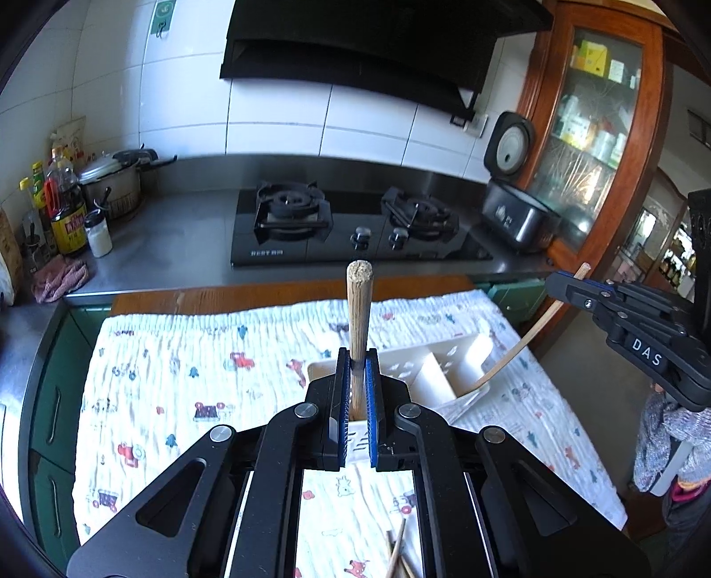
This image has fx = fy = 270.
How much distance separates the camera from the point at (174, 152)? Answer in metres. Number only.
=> 0.681
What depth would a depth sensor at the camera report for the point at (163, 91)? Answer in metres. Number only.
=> 0.524
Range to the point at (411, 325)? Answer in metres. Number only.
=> 0.472
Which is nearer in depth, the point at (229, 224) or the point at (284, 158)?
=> point at (229, 224)
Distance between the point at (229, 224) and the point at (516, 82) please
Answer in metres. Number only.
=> 1.313
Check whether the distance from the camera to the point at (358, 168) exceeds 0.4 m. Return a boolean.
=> true
